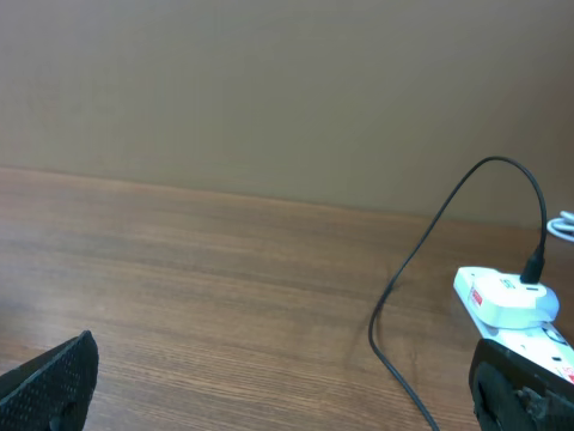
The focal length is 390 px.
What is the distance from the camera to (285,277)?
44.0 cm

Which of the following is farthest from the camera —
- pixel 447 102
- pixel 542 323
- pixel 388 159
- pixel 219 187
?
pixel 219 187

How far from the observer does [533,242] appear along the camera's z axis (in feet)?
1.795

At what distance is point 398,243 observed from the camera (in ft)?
1.715

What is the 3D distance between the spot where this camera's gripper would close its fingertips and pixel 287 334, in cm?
27.4

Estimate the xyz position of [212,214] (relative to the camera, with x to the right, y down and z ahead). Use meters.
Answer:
(-0.110, -0.001, 0.572)

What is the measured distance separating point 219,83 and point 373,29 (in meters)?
0.231

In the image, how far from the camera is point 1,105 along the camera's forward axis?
0.652 metres

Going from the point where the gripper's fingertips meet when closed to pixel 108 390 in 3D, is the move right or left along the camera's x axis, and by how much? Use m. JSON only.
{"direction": "left", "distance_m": 0.135}

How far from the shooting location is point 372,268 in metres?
0.465

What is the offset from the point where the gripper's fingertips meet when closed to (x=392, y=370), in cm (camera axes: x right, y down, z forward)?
(9.0, 9.6, 23.1)

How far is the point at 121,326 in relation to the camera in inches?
13.98

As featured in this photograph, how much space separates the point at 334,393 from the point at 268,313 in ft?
0.349

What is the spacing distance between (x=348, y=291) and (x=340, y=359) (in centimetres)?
10.0

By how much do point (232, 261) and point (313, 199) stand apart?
219 millimetres

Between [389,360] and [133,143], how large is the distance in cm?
52.3

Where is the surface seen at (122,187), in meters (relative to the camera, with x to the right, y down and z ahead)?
(-0.276, -0.047, 0.647)

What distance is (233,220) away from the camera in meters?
0.560

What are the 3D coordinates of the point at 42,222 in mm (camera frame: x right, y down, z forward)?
(-335, 9, 525)

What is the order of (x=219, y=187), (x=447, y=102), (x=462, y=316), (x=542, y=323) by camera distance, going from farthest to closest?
(x=219, y=187)
(x=447, y=102)
(x=462, y=316)
(x=542, y=323)

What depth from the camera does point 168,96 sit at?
59.9cm

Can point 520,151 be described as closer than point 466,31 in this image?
No

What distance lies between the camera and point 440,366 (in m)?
0.333

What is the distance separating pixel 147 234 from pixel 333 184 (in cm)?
28.8

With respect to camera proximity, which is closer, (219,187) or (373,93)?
(373,93)

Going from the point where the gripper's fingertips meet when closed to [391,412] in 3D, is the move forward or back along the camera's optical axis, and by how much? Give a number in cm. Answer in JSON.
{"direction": "forward", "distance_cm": 19.6}

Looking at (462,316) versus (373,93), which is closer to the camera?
(462,316)
